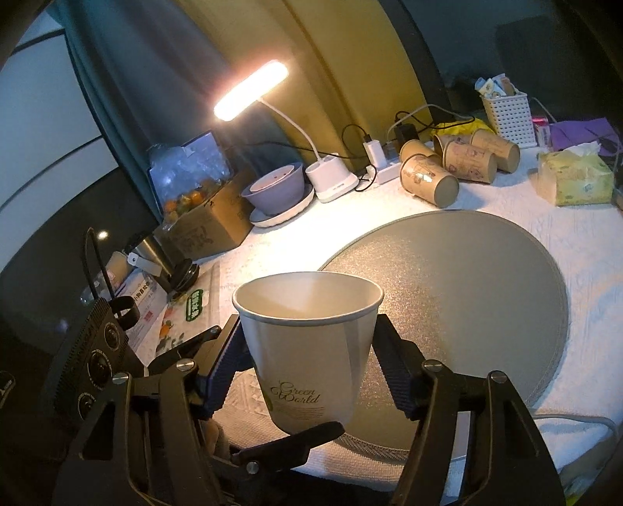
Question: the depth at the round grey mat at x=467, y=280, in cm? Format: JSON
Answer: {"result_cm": 20.6}

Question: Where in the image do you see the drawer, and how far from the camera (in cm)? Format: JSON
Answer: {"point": null, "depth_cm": null}

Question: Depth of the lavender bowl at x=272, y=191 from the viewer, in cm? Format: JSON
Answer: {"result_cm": 51.1}

